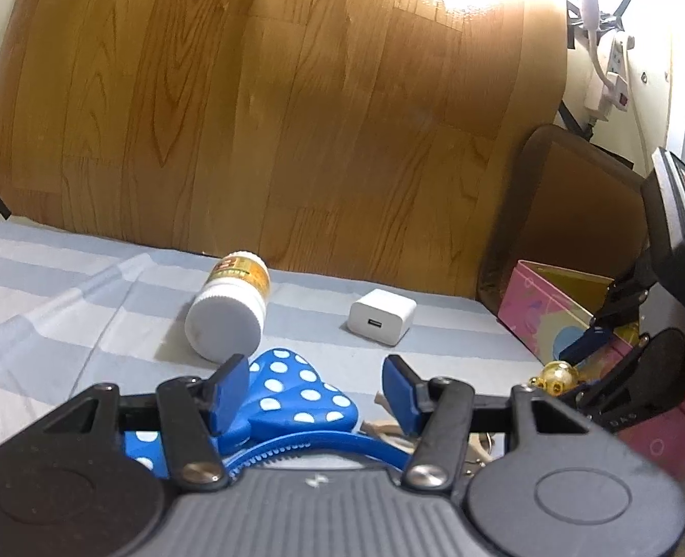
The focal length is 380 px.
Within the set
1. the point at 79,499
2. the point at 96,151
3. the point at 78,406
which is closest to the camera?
the point at 79,499

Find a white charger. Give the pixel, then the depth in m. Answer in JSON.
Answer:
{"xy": [382, 323], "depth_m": 0.316}

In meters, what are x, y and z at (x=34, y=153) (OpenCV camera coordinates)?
(-0.380, -0.156, 0.340)

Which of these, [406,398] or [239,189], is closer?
[406,398]

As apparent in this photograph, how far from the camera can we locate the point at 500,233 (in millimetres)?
491

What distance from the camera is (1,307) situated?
209mm

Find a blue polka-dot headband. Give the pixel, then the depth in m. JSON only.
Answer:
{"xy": [293, 400], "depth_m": 0.198}

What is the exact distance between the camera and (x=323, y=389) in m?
0.21

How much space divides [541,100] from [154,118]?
1.592 feet

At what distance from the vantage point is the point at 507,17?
368mm

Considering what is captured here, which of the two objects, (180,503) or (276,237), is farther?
(276,237)

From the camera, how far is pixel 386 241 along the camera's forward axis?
0.47 meters

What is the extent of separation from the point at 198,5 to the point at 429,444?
443 millimetres

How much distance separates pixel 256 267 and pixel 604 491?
0.27 m

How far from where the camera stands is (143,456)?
5.24 inches

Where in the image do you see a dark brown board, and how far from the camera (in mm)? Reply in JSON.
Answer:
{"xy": [575, 200], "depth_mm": 474}

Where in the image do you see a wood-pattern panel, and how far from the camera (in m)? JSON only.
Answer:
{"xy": [272, 97], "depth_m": 0.372}

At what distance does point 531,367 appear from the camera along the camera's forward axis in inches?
12.76

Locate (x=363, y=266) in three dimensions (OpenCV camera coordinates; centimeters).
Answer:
(2.6, -1.5, 48.0)

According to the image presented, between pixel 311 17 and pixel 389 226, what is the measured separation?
265mm

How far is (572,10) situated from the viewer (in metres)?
0.39

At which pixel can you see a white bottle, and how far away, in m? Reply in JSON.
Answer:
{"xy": [228, 313], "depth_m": 0.228}
